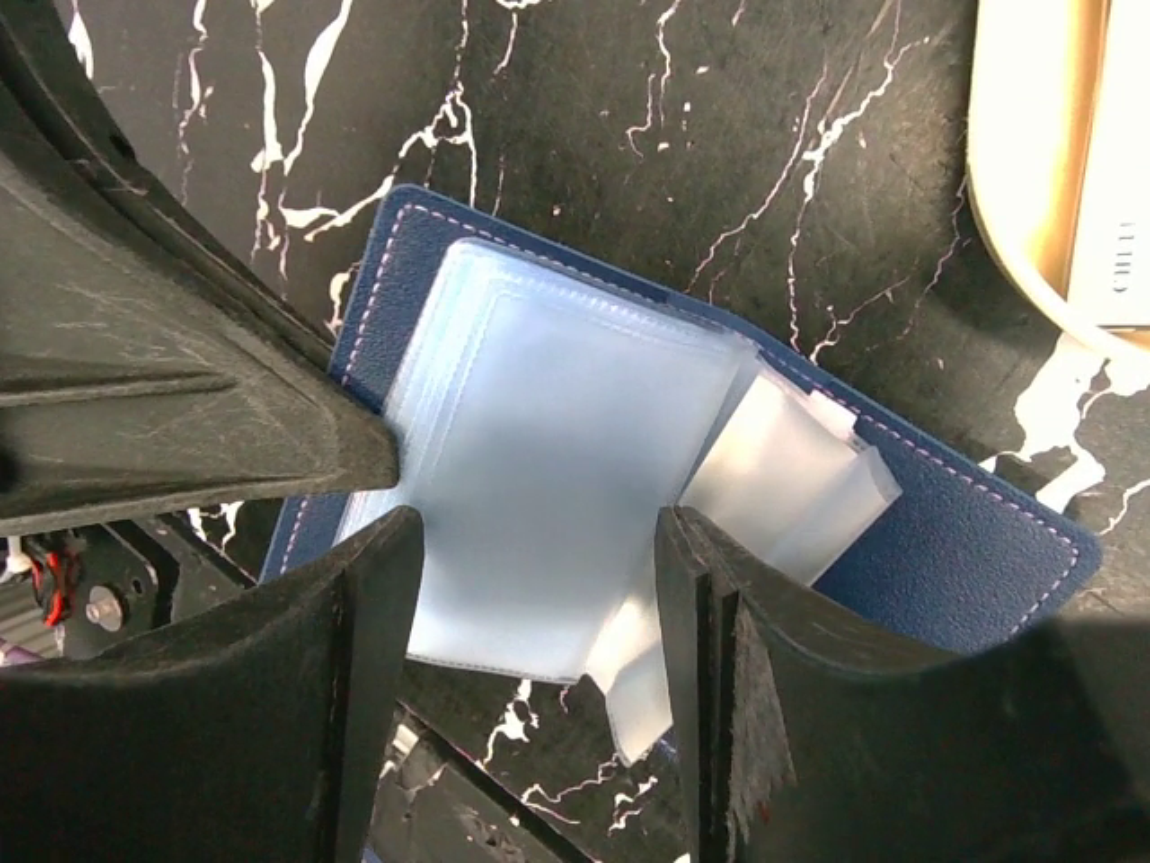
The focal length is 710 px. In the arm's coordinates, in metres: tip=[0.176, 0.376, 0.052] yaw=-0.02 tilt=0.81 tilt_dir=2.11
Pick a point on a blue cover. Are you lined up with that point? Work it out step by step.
Blue cover: pixel (967, 561)
Where the gripper would land, going straight down: (537, 517)
Offset right in the picture: about 0.081 m
Offset up in the picture: about -0.003 m
Picture right, in the arm's axes = (cos(yaw), sin(yaw)) = (cos(-0.02), sin(-0.02)) = (1.000, -0.020)
Picture up, in the arm's axes = (-sin(yaw), cos(yaw)) = (0.020, 1.000)
Move = offset right * picture right + offset up * picture up = 0.081 * (1.000, -0.020) + (-0.003) * (0.020, 1.000) = (0.081, -0.005) m
New position = tip + move = (0.176, 0.376) + (0.081, -0.005) = (0.257, 0.371) m
Distance to move = sqrt(0.081^2 + (-0.005)^2) = 0.081 m
Lined up (within 0.02 m)? 0.081 >= 0.02, so no
